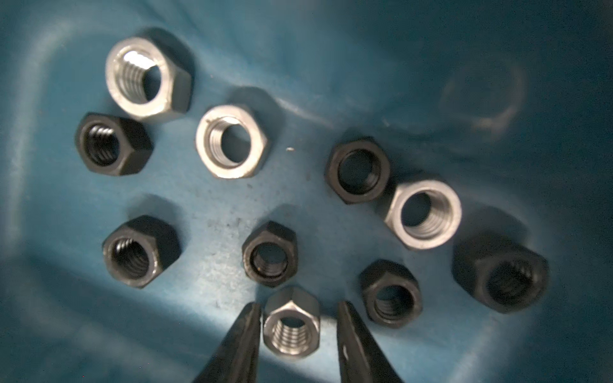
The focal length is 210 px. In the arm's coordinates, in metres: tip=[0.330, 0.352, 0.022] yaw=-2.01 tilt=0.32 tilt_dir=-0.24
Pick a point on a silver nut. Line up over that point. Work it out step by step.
Silver nut: at (292, 326)
Spot straight below the gripper: (300, 314)
Offset right in the picture ≈ -0.003 m
Offset up in the picture ≈ -0.007 m
Picture right, in the arm's axes = (cos(yaw), sin(yaw)) = (cos(-2.01), sin(-2.01)) = (-0.425, -0.905)
Picture up, in the arm's axes = (-sin(yaw), cos(yaw)) = (0.905, -0.425)
Move = offset right * picture right + offset up * picture up = -0.003 * (-0.425, -0.905) + (-0.007) * (0.905, -0.425) = (-0.005, 0.006) m
Target = tip + move = (0.330, 0.352) + (-0.005, 0.006) = (0.325, 0.358) m
Distance to move = sqrt((-0.005)^2 + 0.006^2) = 0.008 m
Lined up before moving (within 0.02 m)? 0.008 < 0.02, so yes
